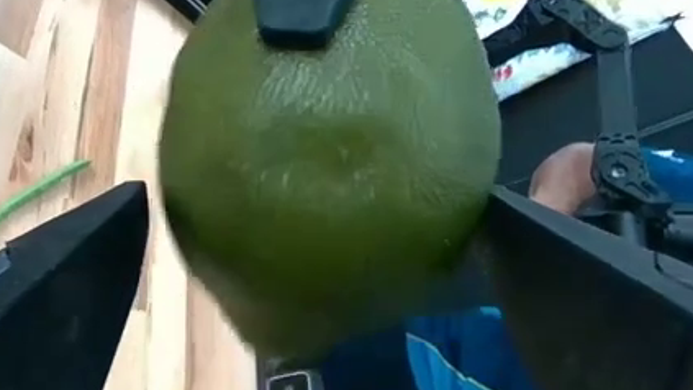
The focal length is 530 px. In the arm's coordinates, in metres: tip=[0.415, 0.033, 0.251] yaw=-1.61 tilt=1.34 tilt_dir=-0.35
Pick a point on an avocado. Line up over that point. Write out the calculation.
Avocado: at (328, 164)
Where the gripper would land: (322, 209)
Error right in the image: about -0.024 m
Error up in the image: about -0.013 m (measured parallel to the ground, though from here the point appears above the landing spot)
Image right, in the arm's axes = (cos(yaw), sin(yaw)) = (cos(-1.61), sin(-1.61)) = (-0.039, -0.999)
Image up, in the arm's axes = (-sin(yaw), cos(yaw)) = (0.999, -0.039)
Move = error right * image right + error up * image up = -0.024 * (-0.039, -0.999) + (-0.013) * (0.999, -0.039) = (-0.012, 0.024) m
Target = tip + move = (0.415, 0.033) + (-0.012, 0.024) = (0.403, 0.057) m
Distance to move = sqrt((-0.012)^2 + 0.024^2) = 0.027 m
Already lined up (within 0.02 m)? 0.027 >= 0.02, so no
